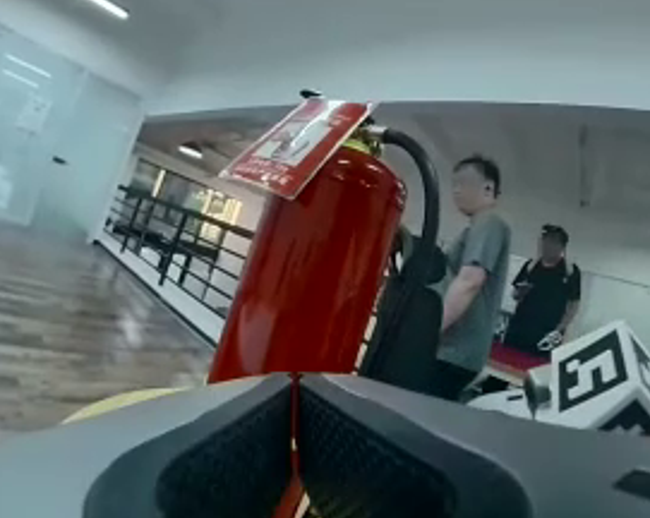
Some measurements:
[request] Which is farther away in this picture, the red cylinder at [303, 272] or the spot at pixel [456, 49]? Return JSON.
[reply] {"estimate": "spot at pixel [456, 49]"}
[request] Okay, how far behind the spot at pixel [615, 116] does the spot at pixel [197, 70] sit? Answer in m. Return JSON.
[reply] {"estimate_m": 2.37}
[request] Depth-wise, the spot at pixel [277, 269] or the spot at pixel [289, 20]: which comes first? Return JSON.
[reply] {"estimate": "spot at pixel [277, 269]"}
